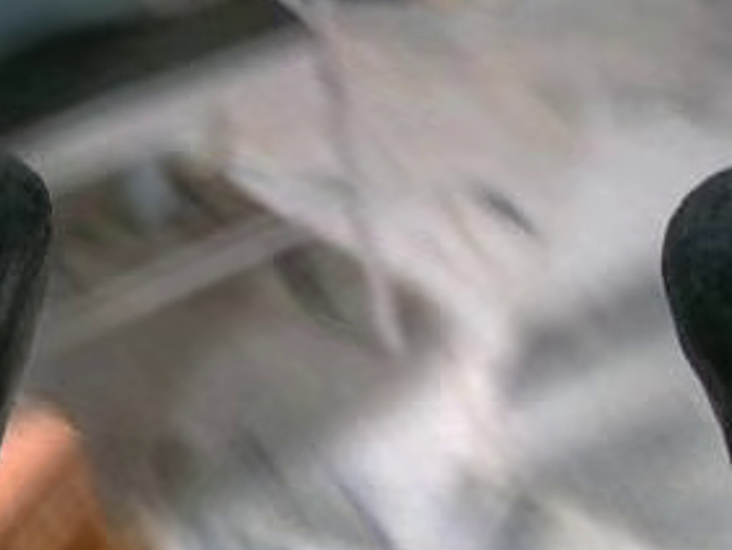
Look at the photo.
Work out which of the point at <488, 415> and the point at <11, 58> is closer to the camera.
The point at <11, 58>.

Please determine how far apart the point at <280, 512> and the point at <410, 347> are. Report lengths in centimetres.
24.5 cm.

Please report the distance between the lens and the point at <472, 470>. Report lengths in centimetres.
104.0 cm.

